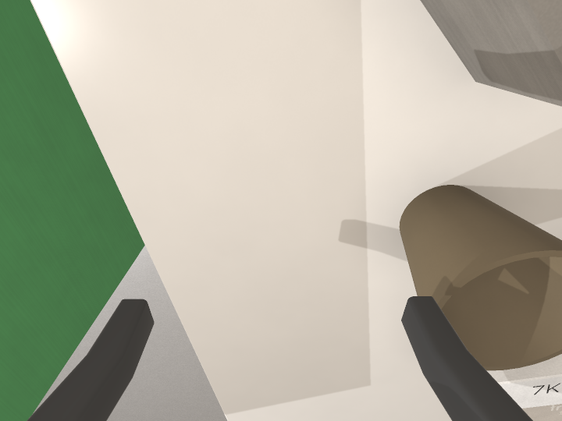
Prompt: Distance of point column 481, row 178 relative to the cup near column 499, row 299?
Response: 7.0cm.

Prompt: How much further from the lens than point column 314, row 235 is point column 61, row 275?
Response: 31.3cm.

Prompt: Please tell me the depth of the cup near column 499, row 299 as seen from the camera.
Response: 17.2cm.

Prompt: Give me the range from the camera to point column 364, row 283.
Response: 23.0cm.

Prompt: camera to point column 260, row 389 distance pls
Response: 30.2cm.

